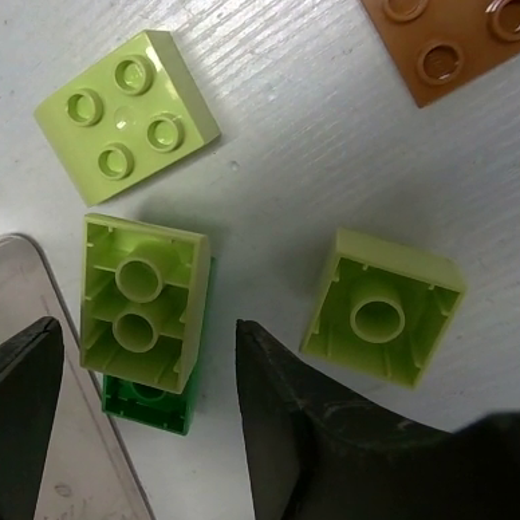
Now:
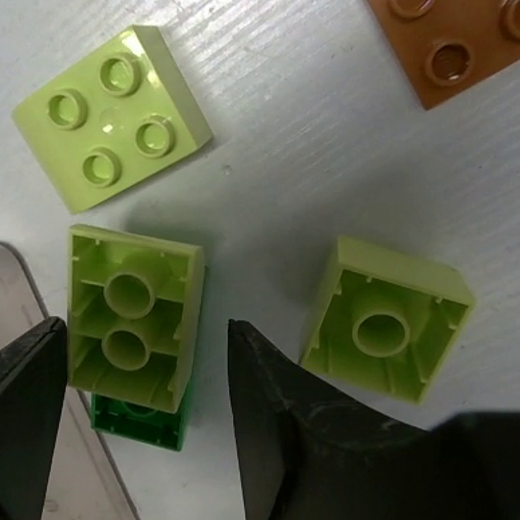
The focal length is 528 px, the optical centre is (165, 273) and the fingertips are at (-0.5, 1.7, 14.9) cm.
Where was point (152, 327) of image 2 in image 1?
[161, 311]
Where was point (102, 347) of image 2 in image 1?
[113, 330]
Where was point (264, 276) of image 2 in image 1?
[269, 267]
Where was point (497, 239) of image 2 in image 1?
[491, 232]
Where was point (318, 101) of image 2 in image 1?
[319, 100]
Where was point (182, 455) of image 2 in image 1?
[189, 439]
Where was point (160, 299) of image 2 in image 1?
[167, 284]
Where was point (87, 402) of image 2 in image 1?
[99, 385]
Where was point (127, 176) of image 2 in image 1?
[140, 169]
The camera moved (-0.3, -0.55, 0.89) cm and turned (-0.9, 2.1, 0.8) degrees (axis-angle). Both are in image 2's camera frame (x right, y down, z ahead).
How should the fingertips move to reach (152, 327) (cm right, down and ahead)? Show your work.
Same point in image 1: (161, 311)
Lens distortion: small
Corrected for the turn = (161, 311) rotated by (0.9, -2.1, -0.8) degrees = (142, 303)
Parallax in y = 303 - 327 = -24 px
Pixels from centre = 303 - 273 = 30 px
Depth = (focal length × move down - pixels from centre × move ahead) / parallax = (528 × (-0.55) - 30 × 0.89) / (-24) = (-290.4 - 26.7) / (-24) = -317.1 / (-24) = 13.2 cm
Right of the camera = (x - centre x) × depth / focal length = (152 - 165) × 13.2 / 528 = -0.3 cm
Down from the camera = (y - centre y) × depth / focal length = (327 - 273) × 13.2 / 528 = 1.3 cm
Offset = (right, down, depth) - fingertips = (-0.3, 1.3, 13.2) - (-0.5, 1.7, 14.9) = (0.2, -0.4, -1.7) cm
Is that point where the fingertips would close? maybe
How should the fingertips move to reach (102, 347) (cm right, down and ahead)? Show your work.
Same point in image 1: (113, 330)
Lens distortion: small
Corrected for the turn = (113, 330) rotated by (0.9, -2.1, -0.8) degrees = (94, 323)
Parallax in y = 323 - 347 = -24 px
Pixels from centre = 323 - 273 = 50 px
Depth = (focal length × move down - pixels from centre × move ahead) / parallax = (528 × (-0.55) - 50 × 0.89) / (-24) = (-290.4 - 44.5) / (-24) = -334.9 / (-24) = 14.0 cm
Right of the camera = (x - centre x) × depth / focal length = (102 - 165) × 14.0 / 528 = -1.7 cm
Down from the camera = (y - centre y) × depth / focal length = (347 - 273) × 14.0 / 528 = 2.0 cm
Offset = (right, down, depth) - fingertips = (-1.7, 2.0, 14.0) - (-0.5, 1.7, 14.9) = (-1.2, 0.3, -0.9) cm
Is that point where the fingertips would close? yes
